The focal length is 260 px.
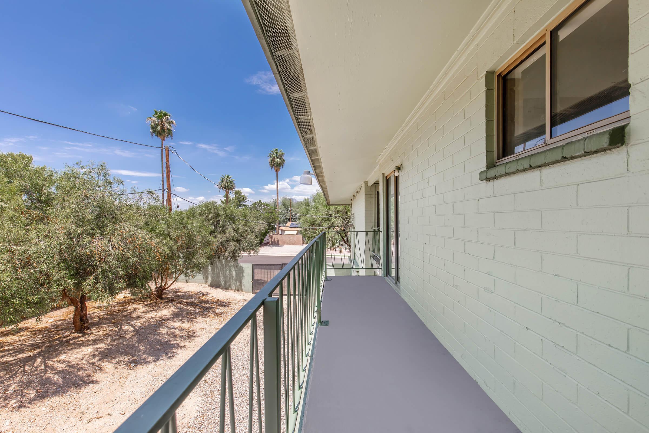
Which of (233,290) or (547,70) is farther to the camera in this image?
(233,290)

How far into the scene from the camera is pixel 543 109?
1.34 meters

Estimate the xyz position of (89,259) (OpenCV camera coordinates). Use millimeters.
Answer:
(-6281, 1139, 6934)

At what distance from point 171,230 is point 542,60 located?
1255 centimetres

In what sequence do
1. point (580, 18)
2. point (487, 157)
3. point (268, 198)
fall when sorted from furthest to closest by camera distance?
1. point (268, 198)
2. point (487, 157)
3. point (580, 18)

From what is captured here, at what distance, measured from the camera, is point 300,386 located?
1500mm

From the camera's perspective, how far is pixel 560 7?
3.72 ft

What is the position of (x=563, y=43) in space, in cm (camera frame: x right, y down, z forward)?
(111, -80, 120)

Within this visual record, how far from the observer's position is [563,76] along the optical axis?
1.22 metres

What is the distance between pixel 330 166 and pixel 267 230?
24.1 meters

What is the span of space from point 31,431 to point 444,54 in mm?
9281

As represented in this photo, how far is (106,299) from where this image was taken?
285 inches

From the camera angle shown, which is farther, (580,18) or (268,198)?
(268,198)

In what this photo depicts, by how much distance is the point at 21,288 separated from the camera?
539 cm

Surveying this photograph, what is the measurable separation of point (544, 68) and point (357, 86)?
125cm

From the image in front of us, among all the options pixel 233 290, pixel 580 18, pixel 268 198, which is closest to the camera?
pixel 580 18

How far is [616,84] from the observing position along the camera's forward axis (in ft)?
3.21

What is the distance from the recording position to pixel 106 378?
22.5 ft

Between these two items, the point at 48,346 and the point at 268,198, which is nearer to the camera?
the point at 48,346

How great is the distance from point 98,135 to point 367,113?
47.2 feet

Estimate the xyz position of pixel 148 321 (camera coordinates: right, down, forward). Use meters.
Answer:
(-6.72, 3.98, 9.88)

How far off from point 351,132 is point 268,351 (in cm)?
298

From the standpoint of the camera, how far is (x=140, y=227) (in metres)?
8.70
